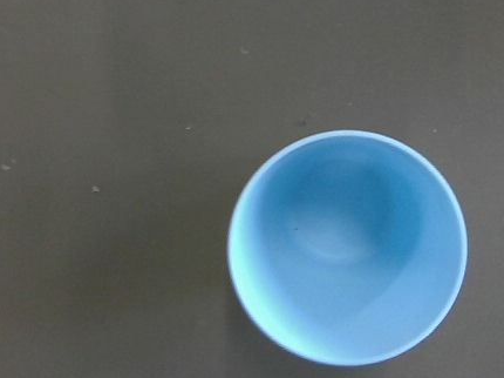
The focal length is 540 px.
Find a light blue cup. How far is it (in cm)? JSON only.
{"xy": [348, 241], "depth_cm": 25.8}
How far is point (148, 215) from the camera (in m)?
0.265
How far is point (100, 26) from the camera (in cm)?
26.3
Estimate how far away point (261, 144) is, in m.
0.261
